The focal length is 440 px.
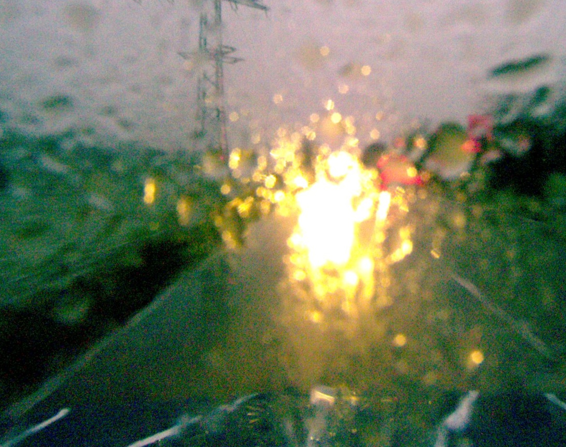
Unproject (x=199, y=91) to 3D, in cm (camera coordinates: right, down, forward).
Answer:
(-786, -1297, 4251)

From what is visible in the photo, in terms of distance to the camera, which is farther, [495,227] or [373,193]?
[373,193]

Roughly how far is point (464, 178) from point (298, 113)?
32513mm

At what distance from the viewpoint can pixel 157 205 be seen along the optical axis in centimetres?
5260

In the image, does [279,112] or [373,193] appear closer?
[279,112]

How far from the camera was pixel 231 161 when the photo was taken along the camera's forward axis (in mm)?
45595

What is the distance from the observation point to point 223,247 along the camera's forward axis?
33.7 ft

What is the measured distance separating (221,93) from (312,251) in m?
36.9

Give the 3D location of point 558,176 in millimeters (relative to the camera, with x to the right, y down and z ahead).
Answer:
(11776, -1976, 17347)

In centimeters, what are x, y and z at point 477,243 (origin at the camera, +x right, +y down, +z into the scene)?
(434, 42, 938)

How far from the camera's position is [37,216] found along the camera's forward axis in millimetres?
43571

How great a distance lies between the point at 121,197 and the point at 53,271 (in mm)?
52226

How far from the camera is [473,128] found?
20.2 meters

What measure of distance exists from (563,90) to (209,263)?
17.6 metres

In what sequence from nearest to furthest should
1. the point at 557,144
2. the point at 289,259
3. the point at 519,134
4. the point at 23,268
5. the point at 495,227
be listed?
the point at 289,259 → the point at 495,227 → the point at 557,144 → the point at 23,268 → the point at 519,134

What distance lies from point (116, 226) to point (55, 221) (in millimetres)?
7590

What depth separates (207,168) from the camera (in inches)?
1809

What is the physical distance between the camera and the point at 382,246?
927cm

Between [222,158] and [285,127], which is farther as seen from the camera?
[222,158]

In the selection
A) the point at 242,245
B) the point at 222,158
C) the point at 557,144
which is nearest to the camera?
the point at 242,245

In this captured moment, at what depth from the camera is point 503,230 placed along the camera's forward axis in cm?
1095

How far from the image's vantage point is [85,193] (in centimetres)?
8095

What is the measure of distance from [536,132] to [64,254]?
978 inches
